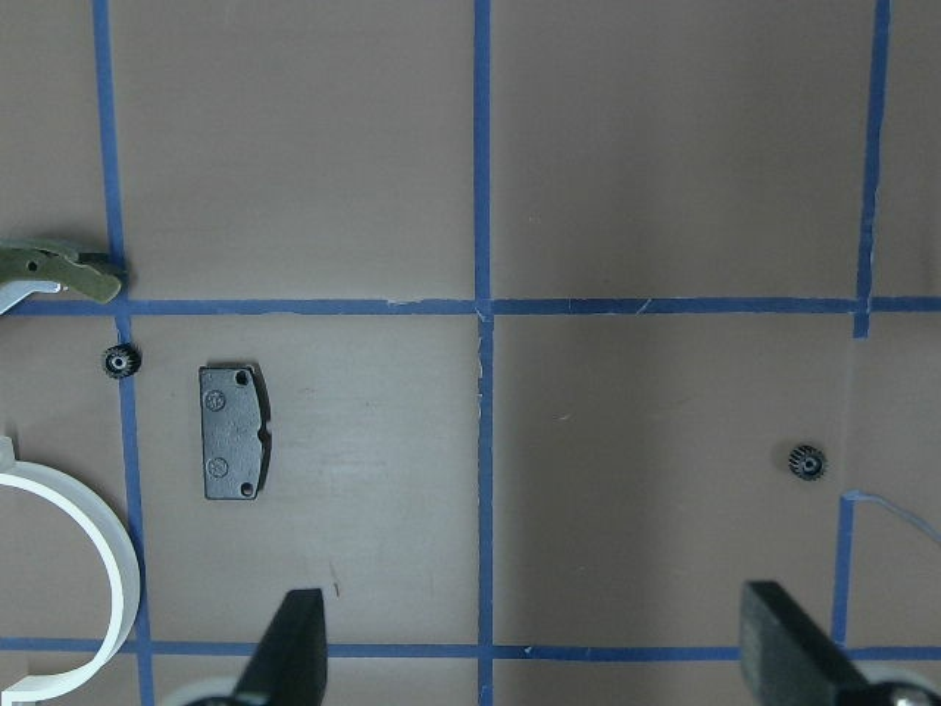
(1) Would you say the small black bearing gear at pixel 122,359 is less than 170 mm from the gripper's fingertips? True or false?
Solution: false
